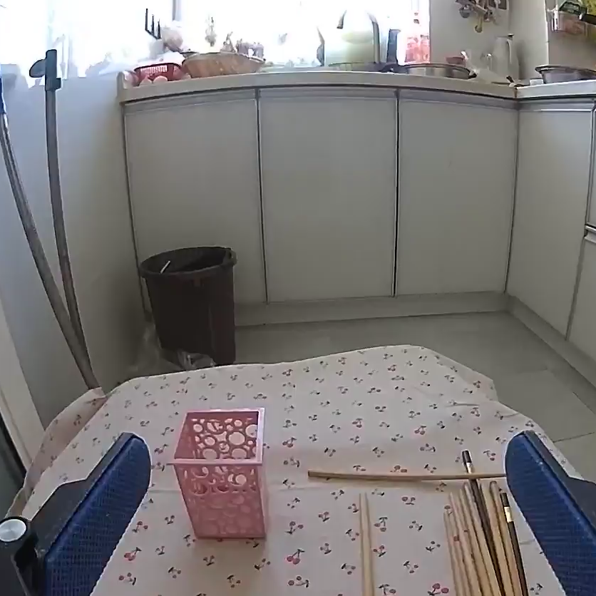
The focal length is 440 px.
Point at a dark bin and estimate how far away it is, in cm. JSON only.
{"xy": [189, 286], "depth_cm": 101.8}
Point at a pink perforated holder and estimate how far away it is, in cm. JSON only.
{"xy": [221, 502], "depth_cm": 34.0}
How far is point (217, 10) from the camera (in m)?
1.53
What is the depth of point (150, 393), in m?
0.59
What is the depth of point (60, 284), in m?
0.77
